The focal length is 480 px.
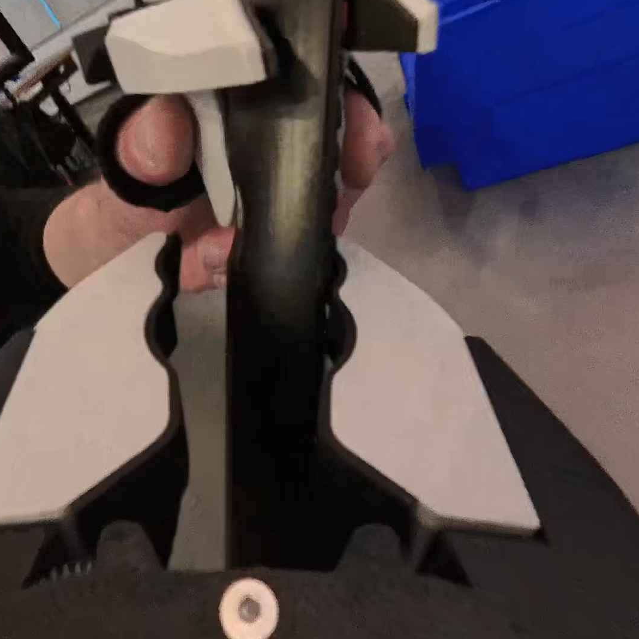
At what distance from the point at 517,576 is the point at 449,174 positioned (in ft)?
0.935

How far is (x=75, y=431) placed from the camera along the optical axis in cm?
7.0

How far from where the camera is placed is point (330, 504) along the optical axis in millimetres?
78

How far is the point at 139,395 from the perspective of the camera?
0.251 feet

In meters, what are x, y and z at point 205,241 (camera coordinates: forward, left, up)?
(0.181, 0.046, 0.031)

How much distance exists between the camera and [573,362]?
20.4 centimetres

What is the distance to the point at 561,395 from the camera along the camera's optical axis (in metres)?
0.197

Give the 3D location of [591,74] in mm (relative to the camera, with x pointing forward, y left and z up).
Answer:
(238, -124, 116)

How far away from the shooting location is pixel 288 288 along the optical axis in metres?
0.105

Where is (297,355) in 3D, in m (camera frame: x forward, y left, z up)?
(0.109, 0.006, -0.007)

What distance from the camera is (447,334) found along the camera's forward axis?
9.9 cm

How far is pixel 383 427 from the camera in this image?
0.257 ft

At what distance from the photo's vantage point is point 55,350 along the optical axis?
0.269ft
